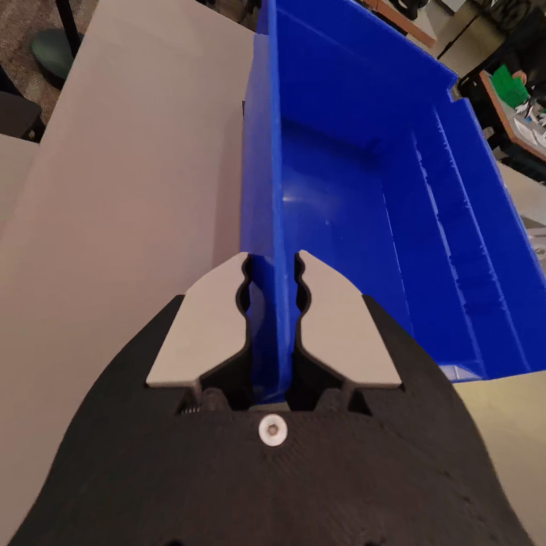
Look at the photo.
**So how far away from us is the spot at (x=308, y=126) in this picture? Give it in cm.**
26.8cm

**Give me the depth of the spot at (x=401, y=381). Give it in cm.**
6.2cm

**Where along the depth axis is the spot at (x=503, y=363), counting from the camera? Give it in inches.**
6.8in

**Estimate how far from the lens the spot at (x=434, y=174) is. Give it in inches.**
9.3in

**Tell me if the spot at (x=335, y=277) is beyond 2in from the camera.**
yep

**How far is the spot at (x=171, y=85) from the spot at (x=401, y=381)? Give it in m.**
0.292m

